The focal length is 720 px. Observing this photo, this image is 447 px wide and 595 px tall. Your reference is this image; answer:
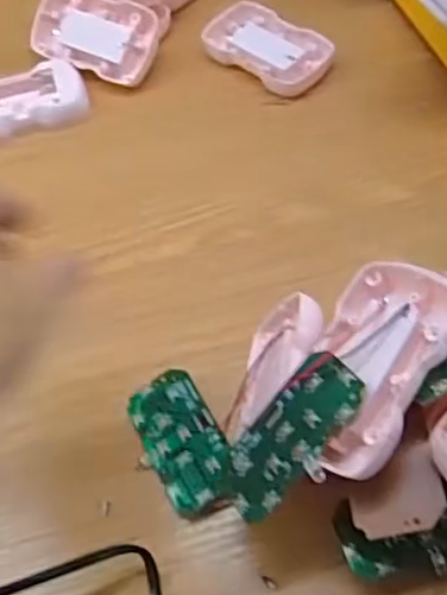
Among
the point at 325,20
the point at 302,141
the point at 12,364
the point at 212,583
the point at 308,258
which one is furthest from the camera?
the point at 325,20

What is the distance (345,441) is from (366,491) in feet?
0.074

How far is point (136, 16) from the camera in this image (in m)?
0.504

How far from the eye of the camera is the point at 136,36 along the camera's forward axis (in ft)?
1.646

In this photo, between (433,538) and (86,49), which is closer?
(433,538)

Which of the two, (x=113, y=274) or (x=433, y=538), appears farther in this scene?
(x=113, y=274)

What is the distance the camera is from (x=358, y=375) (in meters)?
0.287

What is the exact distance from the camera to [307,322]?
342mm

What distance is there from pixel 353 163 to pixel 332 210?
0.128 ft

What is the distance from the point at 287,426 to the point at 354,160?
0.722ft

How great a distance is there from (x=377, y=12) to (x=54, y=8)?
0.765 ft

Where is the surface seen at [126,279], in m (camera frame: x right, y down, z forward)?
(-0.056, -0.010, 0.429)

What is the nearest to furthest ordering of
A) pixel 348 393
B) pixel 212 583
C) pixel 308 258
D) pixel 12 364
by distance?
pixel 12 364, pixel 348 393, pixel 212 583, pixel 308 258

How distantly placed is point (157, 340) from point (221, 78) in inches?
8.17

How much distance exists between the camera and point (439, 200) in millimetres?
428

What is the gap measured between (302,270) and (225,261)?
0.047 m

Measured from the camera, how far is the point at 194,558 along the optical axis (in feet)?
1.089

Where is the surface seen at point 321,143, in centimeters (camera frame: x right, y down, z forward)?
(6.4, -10.1, 46.7)

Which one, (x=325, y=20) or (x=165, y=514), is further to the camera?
(x=325, y=20)

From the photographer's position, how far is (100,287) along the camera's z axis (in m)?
0.425

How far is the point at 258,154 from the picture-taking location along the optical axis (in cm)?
47.1

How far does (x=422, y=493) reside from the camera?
285mm

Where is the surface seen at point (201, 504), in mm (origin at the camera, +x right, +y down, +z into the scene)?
(-10, 98, 338)
